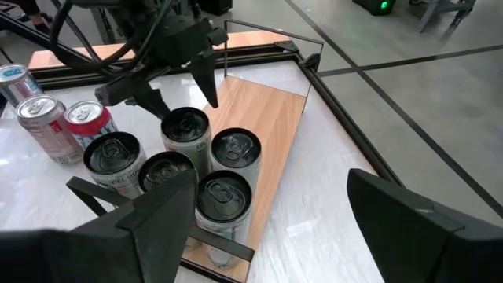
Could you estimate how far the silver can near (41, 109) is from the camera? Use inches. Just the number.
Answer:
16
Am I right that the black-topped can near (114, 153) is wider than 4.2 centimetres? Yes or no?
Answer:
yes
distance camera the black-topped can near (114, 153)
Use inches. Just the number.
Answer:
10
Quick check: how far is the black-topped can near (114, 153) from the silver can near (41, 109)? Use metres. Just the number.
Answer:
0.24
